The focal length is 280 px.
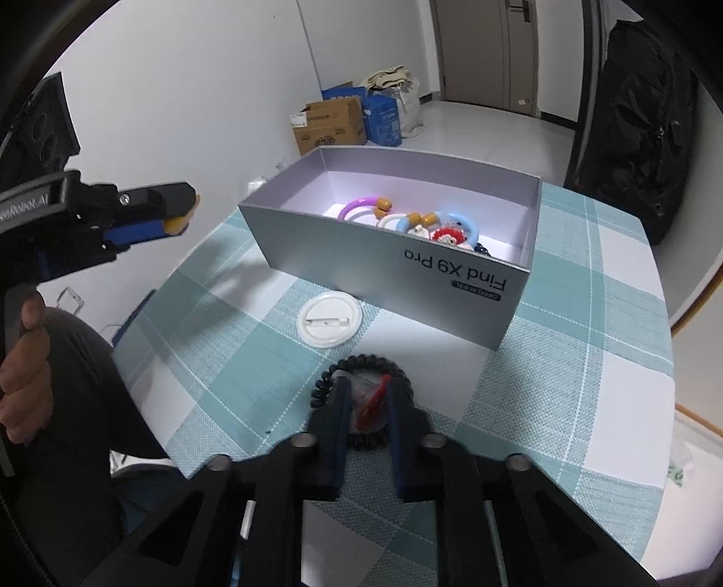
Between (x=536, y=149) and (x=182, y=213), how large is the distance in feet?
5.454

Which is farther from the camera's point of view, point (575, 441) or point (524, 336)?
point (524, 336)

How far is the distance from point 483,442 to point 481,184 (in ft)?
0.510

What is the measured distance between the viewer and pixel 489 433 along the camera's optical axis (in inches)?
4.50

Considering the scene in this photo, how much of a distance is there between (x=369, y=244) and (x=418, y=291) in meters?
0.033

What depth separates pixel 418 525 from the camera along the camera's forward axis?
9.4 cm

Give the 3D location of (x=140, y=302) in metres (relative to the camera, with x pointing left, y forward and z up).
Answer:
(0.792, 0.725, 0.040)

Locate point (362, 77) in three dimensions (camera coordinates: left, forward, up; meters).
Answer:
(0.037, 1.122, 1.309)

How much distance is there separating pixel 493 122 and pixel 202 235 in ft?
5.994

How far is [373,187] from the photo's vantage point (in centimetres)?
20.9

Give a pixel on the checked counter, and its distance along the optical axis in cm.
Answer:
(565,398), 11.4 cm

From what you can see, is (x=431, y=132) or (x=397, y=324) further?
(x=431, y=132)

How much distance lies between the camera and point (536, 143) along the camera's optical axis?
46.26 inches

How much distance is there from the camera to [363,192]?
0.217m

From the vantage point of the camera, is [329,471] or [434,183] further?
[434,183]

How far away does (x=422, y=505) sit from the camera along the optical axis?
100 millimetres

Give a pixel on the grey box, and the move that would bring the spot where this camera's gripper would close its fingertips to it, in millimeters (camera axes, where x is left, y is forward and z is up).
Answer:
(393, 258), offset (-10, -4, 62)

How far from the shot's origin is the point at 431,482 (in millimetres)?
62

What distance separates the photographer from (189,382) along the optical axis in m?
0.155
